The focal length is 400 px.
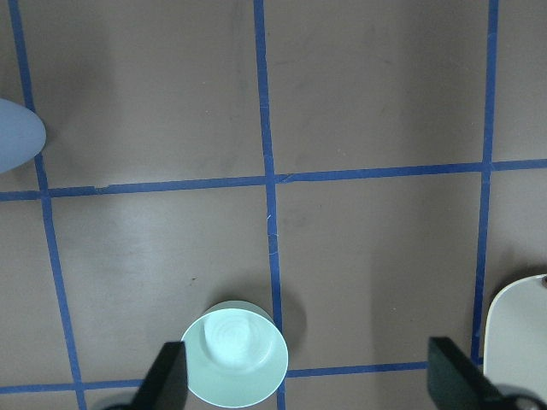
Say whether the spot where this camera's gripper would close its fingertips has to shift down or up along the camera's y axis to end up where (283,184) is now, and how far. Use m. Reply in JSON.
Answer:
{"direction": "up", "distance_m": 0.080}

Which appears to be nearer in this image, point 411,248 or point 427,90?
point 427,90

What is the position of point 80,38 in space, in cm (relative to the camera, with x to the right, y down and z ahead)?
(-19.9, -16.5, 39.6)

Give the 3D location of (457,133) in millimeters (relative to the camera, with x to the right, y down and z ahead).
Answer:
(191, -73, 422)

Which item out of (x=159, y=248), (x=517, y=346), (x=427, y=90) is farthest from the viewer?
(x=517, y=346)

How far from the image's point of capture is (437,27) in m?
0.398

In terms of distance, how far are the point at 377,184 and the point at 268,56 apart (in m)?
0.177

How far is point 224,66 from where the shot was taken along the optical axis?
403 mm

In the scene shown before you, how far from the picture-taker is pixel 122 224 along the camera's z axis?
0.436m

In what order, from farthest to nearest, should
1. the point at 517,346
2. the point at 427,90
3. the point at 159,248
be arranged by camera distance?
1. the point at 517,346
2. the point at 159,248
3. the point at 427,90

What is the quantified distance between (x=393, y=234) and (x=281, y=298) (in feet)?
0.483

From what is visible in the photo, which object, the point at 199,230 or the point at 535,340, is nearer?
the point at 199,230

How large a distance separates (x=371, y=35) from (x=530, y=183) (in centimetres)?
23.9

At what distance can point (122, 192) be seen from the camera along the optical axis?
42.9 cm

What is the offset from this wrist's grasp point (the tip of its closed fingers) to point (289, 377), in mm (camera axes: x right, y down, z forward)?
(2, 154, 320)

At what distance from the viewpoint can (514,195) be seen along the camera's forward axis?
1.434ft

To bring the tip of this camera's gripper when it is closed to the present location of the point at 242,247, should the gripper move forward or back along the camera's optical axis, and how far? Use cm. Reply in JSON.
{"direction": "forward", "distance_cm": 28.5}

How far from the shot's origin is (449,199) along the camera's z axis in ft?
1.433

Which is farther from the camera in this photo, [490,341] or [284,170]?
[490,341]

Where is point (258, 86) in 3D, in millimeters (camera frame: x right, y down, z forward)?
(-21, -120, 408)

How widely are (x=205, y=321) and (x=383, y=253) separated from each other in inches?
8.64

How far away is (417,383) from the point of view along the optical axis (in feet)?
1.591

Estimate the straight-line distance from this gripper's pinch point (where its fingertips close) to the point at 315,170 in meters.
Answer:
0.286

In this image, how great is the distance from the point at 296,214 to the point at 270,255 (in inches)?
2.19

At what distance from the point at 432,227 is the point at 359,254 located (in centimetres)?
8.7

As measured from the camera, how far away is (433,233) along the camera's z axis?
445mm

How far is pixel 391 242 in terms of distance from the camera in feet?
1.463
